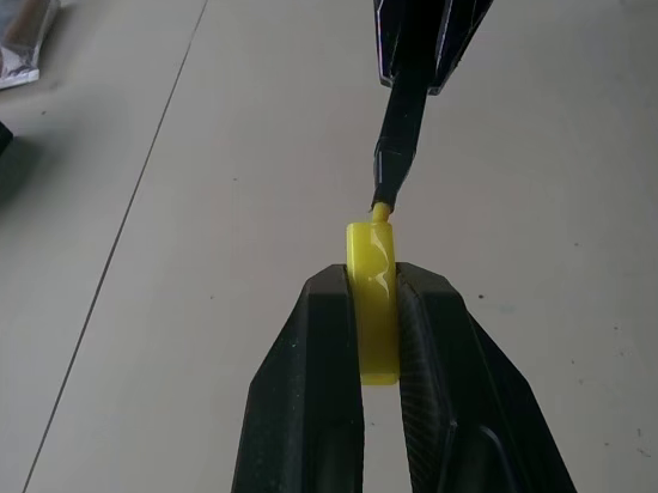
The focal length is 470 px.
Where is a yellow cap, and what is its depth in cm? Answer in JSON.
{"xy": [369, 238], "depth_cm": 9.4}
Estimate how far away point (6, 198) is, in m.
0.33
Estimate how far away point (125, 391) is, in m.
0.22
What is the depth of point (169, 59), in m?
0.39
